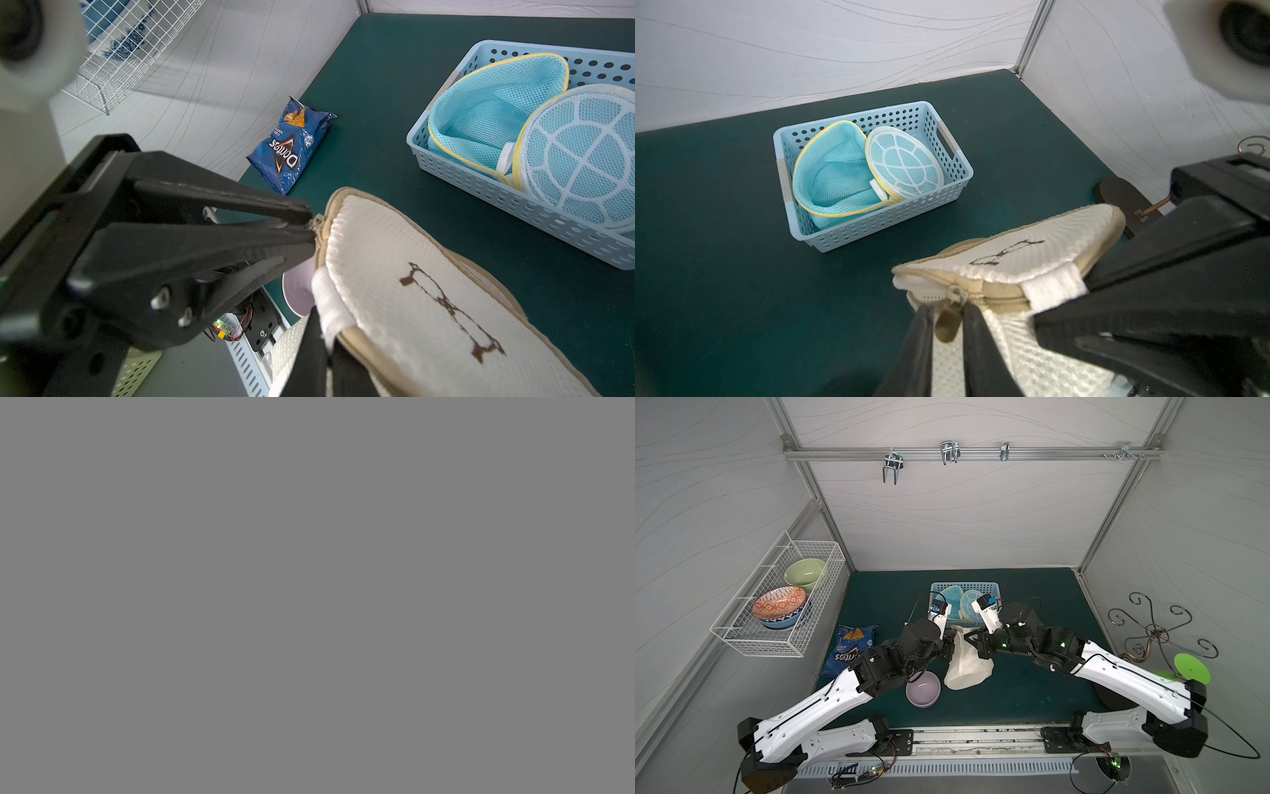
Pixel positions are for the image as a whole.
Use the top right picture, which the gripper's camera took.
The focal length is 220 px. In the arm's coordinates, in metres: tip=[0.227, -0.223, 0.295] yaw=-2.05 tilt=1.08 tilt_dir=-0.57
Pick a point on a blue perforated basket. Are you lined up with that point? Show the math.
Blue perforated basket: pixel (854, 118)
Where the gripper would land if lowered vertically: (915, 344)
Error right in the picture: about -0.150 m
Error up in the picture: about 0.343 m
Picture right, in the arm's axes = (cos(yaw), sin(yaw)) = (cos(-2.05), sin(-2.05)) = (-0.461, -0.887)
Picture up, in the arm's axes = (-sin(yaw), cos(yaw)) = (0.887, -0.461)
Move = error right * picture right + error up * picture up = -0.150 * (-0.461, -0.887) + 0.343 * (0.887, -0.461) = (0.373, -0.025) m
Goal = tip + move = (0.227, -0.223) + (0.373, -0.025) = (0.600, -0.248) m
Distance to move = sqrt(0.373^2 + (-0.025)^2) = 0.374 m
Lined up (within 0.02 m)? 0.374 >= 0.02, so no
